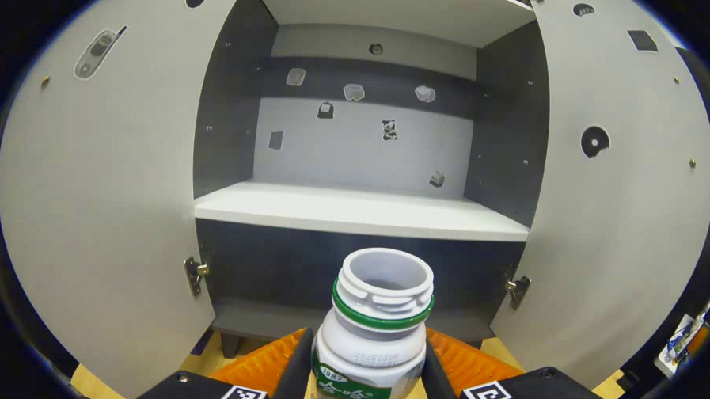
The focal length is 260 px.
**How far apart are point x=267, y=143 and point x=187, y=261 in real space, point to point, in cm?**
35.7

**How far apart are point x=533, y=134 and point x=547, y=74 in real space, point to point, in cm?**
12.0

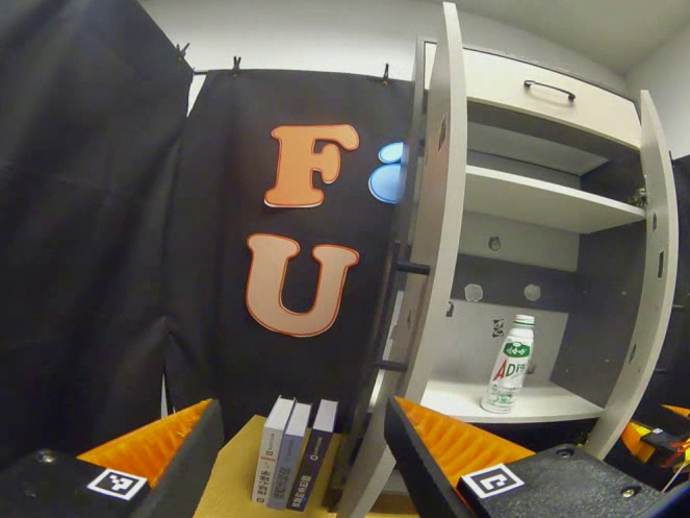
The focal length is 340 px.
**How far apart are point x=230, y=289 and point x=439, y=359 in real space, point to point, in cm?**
62.8

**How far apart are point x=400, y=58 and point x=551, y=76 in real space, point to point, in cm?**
77.9

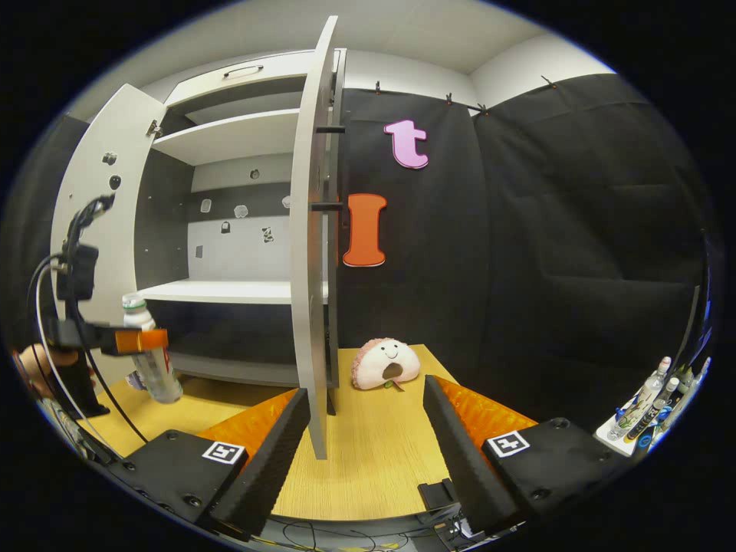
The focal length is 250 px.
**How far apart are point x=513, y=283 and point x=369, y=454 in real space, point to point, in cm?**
87.5

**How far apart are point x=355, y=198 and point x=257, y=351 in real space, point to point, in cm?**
66.4

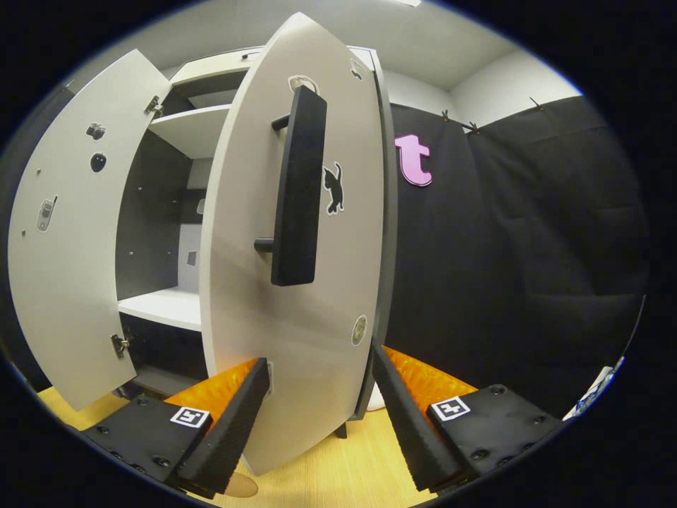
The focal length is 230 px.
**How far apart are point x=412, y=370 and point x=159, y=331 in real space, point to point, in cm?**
62.1

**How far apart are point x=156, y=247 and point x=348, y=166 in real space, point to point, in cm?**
50.6

